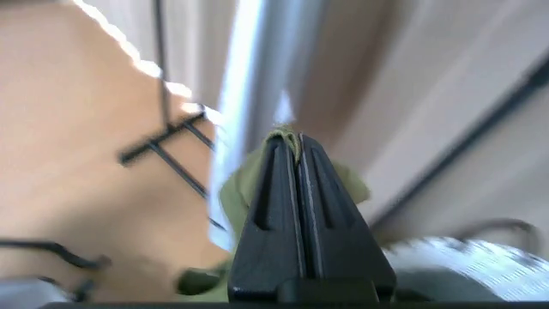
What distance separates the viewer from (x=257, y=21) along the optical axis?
33.5 cm

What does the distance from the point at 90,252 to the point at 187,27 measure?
2.348ft

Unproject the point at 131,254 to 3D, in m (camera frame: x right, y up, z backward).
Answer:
(-0.377, -0.259, -0.739)

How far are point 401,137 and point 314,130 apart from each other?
25.3 cm

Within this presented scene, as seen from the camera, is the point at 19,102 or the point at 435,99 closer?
the point at 435,99

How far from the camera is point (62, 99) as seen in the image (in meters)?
0.97

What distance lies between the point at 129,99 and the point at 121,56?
10.38 inches

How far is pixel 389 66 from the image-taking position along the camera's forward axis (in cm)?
58.9

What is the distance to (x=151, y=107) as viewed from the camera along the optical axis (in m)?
1.03

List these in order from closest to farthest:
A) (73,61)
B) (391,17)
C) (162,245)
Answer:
1. (391,17)
2. (162,245)
3. (73,61)

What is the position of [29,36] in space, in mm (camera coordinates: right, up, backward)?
(-992, 491, -1120)

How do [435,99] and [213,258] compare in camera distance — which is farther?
[213,258]

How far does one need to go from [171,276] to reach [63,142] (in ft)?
1.84

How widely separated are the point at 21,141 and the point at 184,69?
1.836ft

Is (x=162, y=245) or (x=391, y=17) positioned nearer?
(x=391, y=17)

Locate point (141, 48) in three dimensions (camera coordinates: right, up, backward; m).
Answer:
(-0.506, 0.418, -1.066)

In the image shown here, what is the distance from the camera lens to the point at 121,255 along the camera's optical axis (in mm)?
733

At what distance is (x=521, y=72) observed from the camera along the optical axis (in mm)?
446

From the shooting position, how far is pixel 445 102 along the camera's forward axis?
1.768ft

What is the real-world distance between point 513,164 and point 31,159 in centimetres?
122.3

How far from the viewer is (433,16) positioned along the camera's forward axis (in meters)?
0.49

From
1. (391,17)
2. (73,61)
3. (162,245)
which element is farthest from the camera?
(73,61)

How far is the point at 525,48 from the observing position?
0.42 metres
